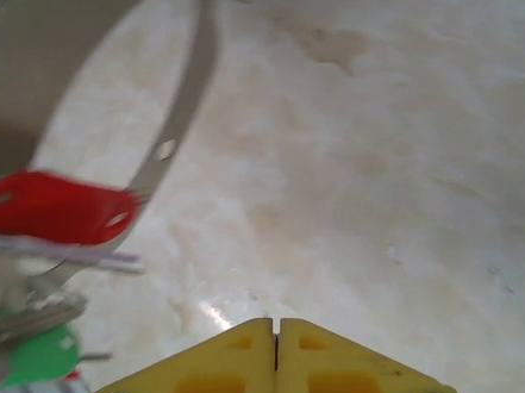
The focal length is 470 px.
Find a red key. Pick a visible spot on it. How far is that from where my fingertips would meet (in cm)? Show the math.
Where the fingertips would meet: at (278, 344), depth ~ 9.3 cm
Red key: at (32, 204), depth ~ 11.9 cm
Forward = object depth - fingertip depth = 11.9 - 9.3 = 2.6 cm
Right of the fingertips ~ -6.3 cm
Down from the fingertips ~ -2.6 cm
Total distance = sqrt(forward**2 + right**2 + down**2) = sqrt(2.6**2 + (-6.3)**2 + (-2.6)**2) = 7.3 cm
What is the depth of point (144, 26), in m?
0.38
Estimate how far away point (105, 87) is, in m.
0.38
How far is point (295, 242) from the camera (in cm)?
27.2
